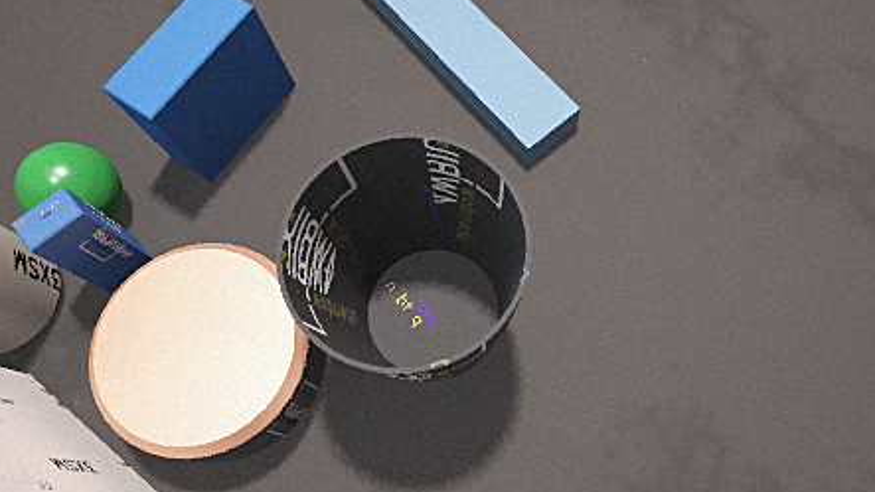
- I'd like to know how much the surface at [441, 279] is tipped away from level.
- Approximately 0°
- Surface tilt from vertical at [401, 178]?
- Approximately 7°
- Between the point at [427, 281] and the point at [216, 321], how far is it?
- Approximately 8.6 cm
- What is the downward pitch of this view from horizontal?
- Approximately 68°
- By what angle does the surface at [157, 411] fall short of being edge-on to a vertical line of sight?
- Approximately 90°
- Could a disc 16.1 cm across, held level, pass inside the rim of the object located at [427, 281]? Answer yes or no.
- No
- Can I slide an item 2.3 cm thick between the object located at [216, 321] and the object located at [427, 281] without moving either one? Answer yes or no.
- No
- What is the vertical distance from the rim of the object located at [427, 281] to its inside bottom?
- Approximately 7.9 cm
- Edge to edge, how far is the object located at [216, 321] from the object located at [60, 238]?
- Approximately 1.9 cm
